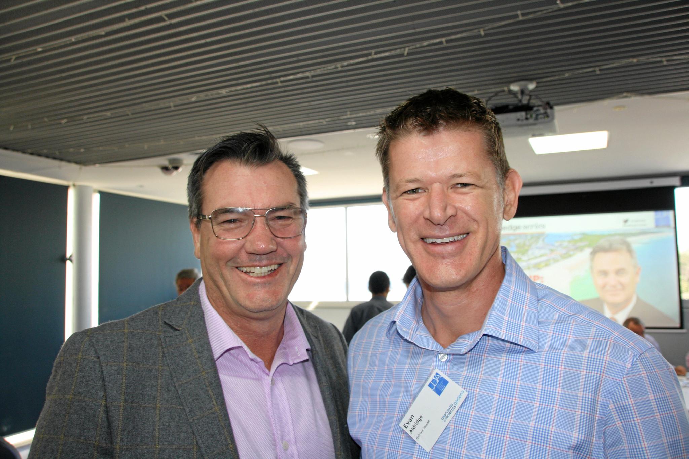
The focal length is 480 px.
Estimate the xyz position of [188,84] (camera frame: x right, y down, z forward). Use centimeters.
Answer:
(-122, -113, 375)

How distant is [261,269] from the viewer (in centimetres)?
150

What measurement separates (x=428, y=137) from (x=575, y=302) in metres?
0.56

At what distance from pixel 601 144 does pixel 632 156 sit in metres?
1.63

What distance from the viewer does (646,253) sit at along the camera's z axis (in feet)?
26.0

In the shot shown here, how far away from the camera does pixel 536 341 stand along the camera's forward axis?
114 cm

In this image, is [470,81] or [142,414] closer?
[142,414]

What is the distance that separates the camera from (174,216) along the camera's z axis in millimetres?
9797

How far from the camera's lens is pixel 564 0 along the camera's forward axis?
266 cm

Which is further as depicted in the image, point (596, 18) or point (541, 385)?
point (596, 18)

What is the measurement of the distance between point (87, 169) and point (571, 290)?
7.83 meters

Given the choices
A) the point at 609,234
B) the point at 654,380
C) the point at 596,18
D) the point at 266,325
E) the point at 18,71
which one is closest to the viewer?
the point at 654,380

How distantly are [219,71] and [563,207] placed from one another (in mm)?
7001

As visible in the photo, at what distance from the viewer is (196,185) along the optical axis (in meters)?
1.56

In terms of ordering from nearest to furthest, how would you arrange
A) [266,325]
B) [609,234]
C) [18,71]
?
[266,325], [18,71], [609,234]

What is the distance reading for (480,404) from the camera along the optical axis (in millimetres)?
1157

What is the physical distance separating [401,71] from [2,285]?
5.83 meters

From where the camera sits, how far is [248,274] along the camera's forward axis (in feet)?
4.87

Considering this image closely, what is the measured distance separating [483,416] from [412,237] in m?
0.47

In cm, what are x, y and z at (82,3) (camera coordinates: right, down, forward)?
(-143, -123, 261)

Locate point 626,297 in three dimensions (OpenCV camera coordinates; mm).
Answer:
(4621, 1120, 7848)

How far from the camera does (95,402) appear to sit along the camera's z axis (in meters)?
1.21

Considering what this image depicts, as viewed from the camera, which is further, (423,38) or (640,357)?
(423,38)
